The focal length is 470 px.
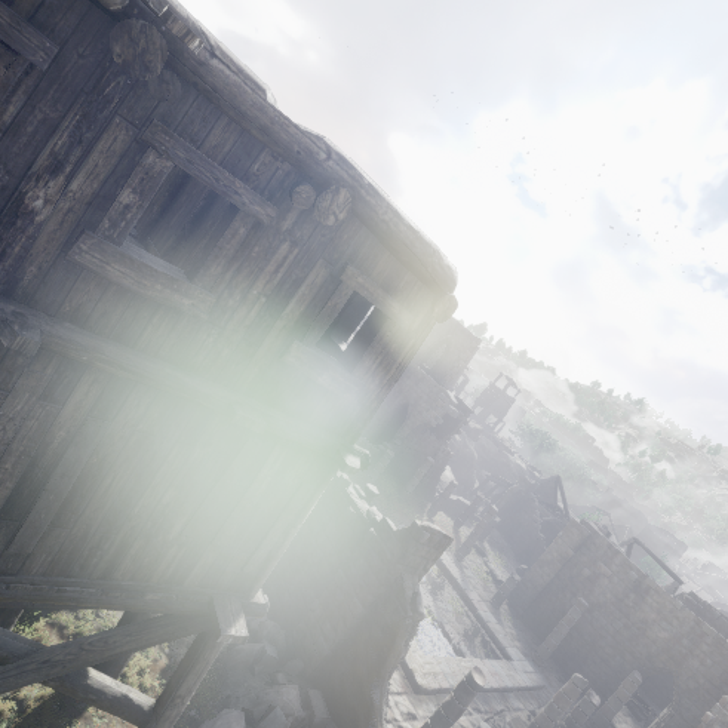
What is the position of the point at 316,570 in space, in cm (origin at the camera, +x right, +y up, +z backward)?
(-137, -604, -1416)

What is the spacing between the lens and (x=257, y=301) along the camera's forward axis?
534 centimetres

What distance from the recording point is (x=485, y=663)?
19.9 meters

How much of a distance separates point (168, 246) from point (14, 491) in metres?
5.79

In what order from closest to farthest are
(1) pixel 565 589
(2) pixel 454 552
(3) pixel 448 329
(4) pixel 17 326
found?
(4) pixel 17 326 < (1) pixel 565 589 < (2) pixel 454 552 < (3) pixel 448 329

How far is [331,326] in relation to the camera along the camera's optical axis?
7.98 metres

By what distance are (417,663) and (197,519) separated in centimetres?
1430

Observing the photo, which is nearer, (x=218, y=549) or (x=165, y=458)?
(x=165, y=458)

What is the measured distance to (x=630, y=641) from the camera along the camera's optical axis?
24.2 meters

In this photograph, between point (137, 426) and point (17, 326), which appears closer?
point (17, 326)

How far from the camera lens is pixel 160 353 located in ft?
16.6

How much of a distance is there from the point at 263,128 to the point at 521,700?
77.5 ft

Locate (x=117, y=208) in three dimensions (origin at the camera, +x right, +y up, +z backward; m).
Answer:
(-2.19, 1.40, -4.31)

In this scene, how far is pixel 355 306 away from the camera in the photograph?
7932 millimetres

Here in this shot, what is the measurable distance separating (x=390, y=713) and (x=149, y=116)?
16667 millimetres

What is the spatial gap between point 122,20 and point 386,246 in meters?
3.26

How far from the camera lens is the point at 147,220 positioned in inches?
428

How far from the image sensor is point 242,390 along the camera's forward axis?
5741 millimetres

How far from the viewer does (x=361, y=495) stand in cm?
1477

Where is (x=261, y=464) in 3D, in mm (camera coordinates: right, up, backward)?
(-1334, -1318, -6341)

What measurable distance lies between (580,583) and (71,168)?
30.6m

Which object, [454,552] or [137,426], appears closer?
[137,426]

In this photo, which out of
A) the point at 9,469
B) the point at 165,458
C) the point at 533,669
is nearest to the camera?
the point at 9,469
